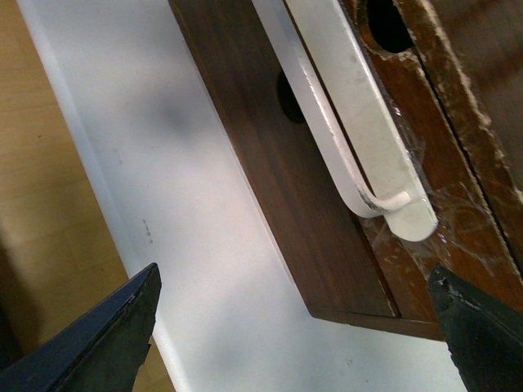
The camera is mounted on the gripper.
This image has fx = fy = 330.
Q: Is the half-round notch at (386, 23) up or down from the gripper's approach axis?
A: up
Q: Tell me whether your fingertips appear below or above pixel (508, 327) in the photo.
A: above
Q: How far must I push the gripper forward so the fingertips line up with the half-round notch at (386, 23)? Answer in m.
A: 0.110 meters
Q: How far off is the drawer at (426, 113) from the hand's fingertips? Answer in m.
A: 0.106 meters
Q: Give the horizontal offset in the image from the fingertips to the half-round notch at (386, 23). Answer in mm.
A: 54 millimeters to the right
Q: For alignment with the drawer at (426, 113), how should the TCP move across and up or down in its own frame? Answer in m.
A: 0.068 meters to the right / 0.029 meters up
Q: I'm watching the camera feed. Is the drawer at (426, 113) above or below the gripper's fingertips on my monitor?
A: above
